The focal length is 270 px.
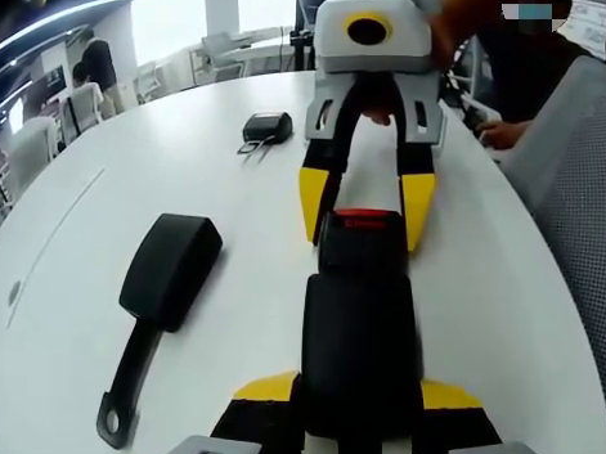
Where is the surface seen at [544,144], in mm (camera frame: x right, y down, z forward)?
(235, -93, 184)

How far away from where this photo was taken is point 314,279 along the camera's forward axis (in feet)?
0.42

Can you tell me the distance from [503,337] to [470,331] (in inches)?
0.87

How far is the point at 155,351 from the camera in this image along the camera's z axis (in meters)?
0.14

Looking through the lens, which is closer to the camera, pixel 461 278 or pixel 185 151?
pixel 461 278

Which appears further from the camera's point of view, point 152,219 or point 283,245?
point 152,219

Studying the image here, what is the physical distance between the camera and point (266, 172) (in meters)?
0.26

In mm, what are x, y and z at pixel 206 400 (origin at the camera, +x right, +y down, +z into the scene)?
(-54, 86, 114)

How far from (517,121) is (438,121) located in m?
0.83

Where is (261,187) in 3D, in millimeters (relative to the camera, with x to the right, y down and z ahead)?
(-37, -35, 238)

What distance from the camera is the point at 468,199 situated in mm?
198

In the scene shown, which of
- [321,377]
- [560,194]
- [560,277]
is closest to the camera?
[321,377]

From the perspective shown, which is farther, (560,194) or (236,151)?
(236,151)

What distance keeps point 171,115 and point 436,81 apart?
1.699ft

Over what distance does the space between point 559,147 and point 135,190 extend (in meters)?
0.45

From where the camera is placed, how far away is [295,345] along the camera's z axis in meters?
0.13

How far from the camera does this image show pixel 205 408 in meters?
0.11

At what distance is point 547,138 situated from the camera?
0.18m

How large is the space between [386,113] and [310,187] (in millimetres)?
103

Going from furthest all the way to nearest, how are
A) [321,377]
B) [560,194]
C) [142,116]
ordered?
[142,116] → [560,194] → [321,377]

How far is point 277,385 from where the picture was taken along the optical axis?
0.09 m

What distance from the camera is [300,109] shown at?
384mm

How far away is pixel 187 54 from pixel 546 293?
5067 millimetres
